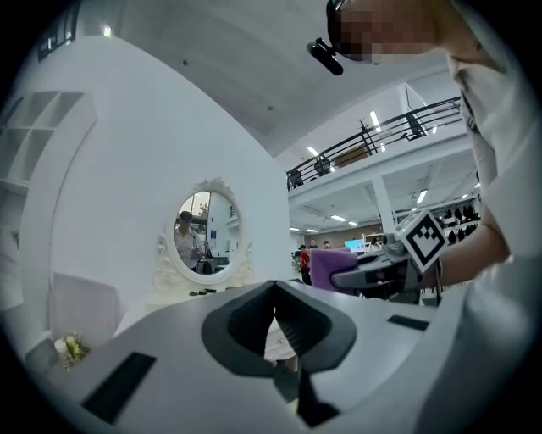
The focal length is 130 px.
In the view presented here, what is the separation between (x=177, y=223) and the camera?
66.6cm

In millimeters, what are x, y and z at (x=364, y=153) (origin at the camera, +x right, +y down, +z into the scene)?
(1990, -1354, 2203)

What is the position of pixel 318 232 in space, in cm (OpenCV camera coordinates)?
(236.1, 77.8, 619.3)

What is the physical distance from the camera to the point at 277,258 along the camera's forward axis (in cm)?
115.4

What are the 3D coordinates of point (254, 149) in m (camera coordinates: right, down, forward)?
(-0.155, -0.630, 1.102)

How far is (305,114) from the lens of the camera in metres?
3.010

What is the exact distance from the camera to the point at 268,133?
370.3 cm

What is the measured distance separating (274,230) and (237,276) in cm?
50.9

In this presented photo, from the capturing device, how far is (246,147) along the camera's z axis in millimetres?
1030

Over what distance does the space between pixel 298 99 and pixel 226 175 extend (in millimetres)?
3552

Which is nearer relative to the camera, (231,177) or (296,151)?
(231,177)

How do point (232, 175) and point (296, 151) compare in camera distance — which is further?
point (296, 151)

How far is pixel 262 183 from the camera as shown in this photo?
1.126 meters

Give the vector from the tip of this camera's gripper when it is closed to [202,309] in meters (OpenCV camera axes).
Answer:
(-0.049, 0.002, -0.048)

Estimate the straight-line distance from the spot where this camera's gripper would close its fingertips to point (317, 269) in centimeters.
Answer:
13.6

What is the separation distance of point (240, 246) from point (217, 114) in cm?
108.2

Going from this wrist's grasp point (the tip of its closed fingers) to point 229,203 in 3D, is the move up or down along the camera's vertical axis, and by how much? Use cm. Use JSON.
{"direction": "up", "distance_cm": 15.4}

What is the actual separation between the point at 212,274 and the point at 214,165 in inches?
29.71

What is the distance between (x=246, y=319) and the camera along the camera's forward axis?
0.068 metres

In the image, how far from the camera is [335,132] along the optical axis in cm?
297.7

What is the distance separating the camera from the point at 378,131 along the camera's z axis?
1.821 metres

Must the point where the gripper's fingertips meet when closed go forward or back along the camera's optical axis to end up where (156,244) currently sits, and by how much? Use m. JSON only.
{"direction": "forward", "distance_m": 0.452}

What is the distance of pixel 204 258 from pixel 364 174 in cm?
324.4

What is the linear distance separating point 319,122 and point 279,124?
4.025 ft

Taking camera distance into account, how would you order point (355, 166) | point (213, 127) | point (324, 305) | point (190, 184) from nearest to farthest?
point (324, 305), point (190, 184), point (213, 127), point (355, 166)

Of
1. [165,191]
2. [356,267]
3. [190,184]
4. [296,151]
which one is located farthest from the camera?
[296,151]

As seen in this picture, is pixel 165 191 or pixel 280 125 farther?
pixel 280 125
